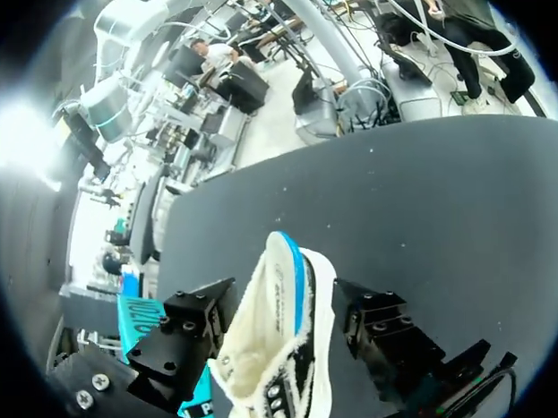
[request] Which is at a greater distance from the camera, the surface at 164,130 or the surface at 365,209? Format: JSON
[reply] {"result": "surface at 164,130"}
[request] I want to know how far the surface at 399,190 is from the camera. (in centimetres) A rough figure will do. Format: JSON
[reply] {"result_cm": 16}
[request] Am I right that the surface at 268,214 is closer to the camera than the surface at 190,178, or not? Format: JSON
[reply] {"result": true}
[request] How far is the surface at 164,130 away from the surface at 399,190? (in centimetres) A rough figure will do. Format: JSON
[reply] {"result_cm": 375}
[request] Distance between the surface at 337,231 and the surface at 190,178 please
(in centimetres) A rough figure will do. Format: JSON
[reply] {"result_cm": 276}
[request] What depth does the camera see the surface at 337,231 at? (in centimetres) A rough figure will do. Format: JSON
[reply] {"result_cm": 19}
